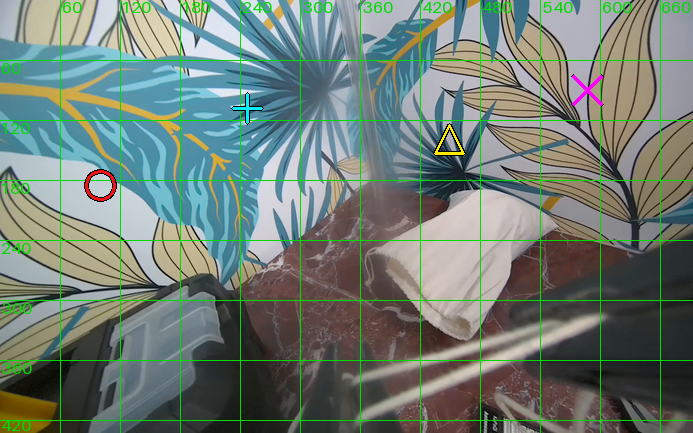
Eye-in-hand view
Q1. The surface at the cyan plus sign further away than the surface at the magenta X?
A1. yes

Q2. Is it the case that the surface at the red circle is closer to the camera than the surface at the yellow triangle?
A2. yes

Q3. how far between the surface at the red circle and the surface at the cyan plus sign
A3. 269 millimetres

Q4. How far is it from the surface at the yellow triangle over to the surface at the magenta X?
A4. 237 millimetres

